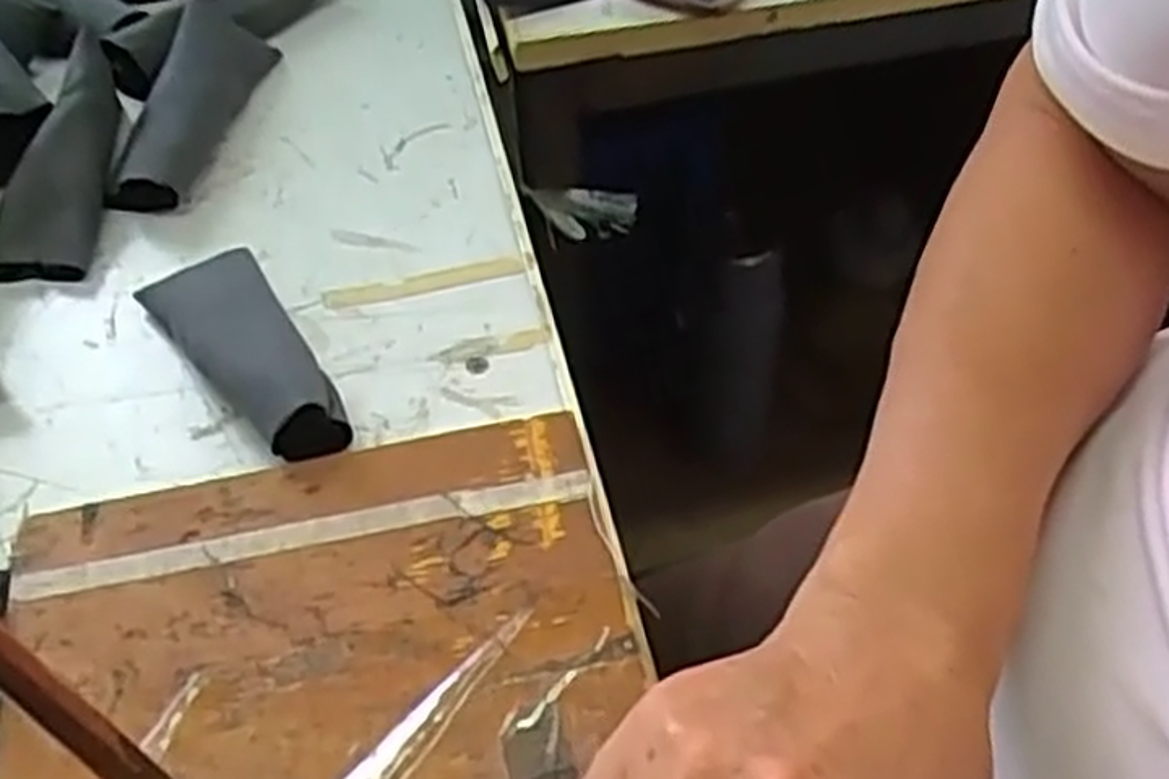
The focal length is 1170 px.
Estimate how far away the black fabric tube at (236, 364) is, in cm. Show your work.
Edges: (189, 266), (309, 459)
True size ≈ 7.9 cm
Apparent size = sqrt((309 - 189)^2 + (459 - 266)^2) = 227 px
Depth = focal length * true size / apparent size = 1170 * 7.9 / 227 = 40.7 cm
